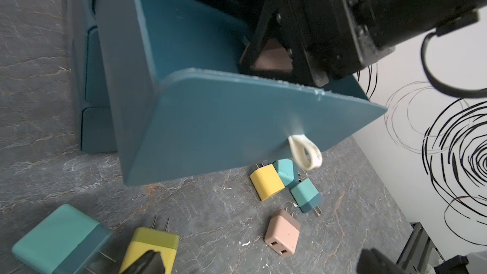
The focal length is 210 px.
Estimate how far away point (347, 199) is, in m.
0.48
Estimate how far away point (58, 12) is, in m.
0.30
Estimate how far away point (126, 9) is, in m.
0.08
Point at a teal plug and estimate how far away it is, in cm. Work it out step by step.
Location: (59, 247)
Edges: (43, 219), (84, 269)
Apparent size = sqrt((84 - 43)^2 + (269 - 219)^2) = 65 px
Actual size ≈ 4.8 cm
Depth = focal length * actual size / apparent size = 210 * 4.8 / 65 = 15.5 cm
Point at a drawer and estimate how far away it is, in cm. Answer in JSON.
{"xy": [200, 118], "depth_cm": 7.7}
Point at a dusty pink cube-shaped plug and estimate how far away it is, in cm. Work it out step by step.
Location: (282, 231)
Edges: (267, 228), (298, 237)
Apparent size = sqrt((298 - 267)^2 + (237 - 228)^2) = 32 px
Actual size ≈ 4.5 cm
Depth = focal length * actual size / apparent size = 210 * 4.5 / 32 = 29.5 cm
